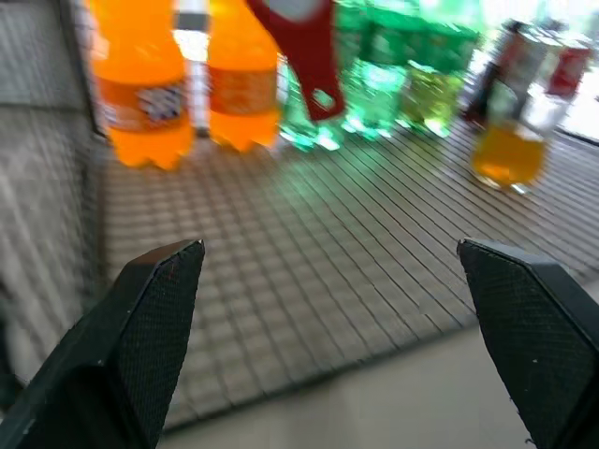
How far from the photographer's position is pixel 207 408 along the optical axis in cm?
13.3

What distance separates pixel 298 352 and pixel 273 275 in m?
0.05

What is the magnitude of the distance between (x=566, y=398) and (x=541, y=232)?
0.23 meters

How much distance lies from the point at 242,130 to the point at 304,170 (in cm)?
5.8

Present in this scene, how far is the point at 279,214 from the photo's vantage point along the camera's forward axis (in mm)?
242

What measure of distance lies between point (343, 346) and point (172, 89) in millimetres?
197

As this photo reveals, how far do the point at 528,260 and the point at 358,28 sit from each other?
0.884 feet

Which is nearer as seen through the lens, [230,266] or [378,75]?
[230,266]

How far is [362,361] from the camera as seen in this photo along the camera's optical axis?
0.16 m

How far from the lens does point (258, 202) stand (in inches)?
9.92

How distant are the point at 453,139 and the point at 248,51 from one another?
23.7 cm

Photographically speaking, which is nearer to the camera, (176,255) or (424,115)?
(176,255)

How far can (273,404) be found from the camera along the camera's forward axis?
0.14 metres

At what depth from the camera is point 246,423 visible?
131 millimetres

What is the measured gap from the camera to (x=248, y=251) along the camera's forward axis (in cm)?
21.0

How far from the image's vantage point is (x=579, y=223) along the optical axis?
26.8 centimetres

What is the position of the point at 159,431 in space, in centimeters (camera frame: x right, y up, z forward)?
(-2.7, -4.0, 7.0)

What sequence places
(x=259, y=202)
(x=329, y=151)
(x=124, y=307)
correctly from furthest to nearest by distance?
(x=329, y=151), (x=259, y=202), (x=124, y=307)

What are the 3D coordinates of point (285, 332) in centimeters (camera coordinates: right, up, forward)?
(-0.6, -4.8, 16.5)

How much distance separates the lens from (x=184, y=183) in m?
0.27

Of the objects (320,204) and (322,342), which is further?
(320,204)

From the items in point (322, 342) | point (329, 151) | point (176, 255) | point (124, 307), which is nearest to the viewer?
point (124, 307)

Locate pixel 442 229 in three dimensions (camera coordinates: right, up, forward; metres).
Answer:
(0.094, -0.004, 0.243)
